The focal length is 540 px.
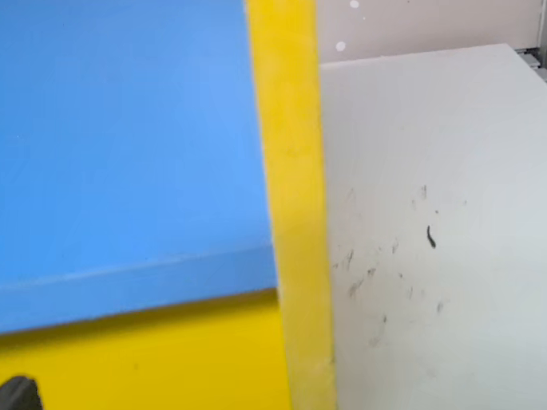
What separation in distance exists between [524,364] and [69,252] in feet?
0.702

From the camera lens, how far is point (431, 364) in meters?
0.262

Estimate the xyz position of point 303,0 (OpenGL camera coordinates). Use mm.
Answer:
(5, 32, -86)

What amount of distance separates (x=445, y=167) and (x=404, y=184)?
34 mm

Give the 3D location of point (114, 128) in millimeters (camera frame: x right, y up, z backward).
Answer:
(-46, 22, -161)

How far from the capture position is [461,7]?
0.481 m

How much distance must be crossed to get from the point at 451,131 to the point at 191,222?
1.016 ft

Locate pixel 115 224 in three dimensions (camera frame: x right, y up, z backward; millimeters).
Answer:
(-36, -3, -130)

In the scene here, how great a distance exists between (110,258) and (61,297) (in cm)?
1.2

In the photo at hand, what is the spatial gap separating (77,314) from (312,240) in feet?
0.171

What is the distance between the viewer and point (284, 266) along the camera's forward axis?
12.2 centimetres

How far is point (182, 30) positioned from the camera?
209 mm

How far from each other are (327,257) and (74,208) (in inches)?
2.43

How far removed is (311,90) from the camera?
0.316 ft

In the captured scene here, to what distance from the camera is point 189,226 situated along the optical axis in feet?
0.414

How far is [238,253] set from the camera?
4.72 inches

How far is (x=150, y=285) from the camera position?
122mm

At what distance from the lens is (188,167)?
14.2 centimetres
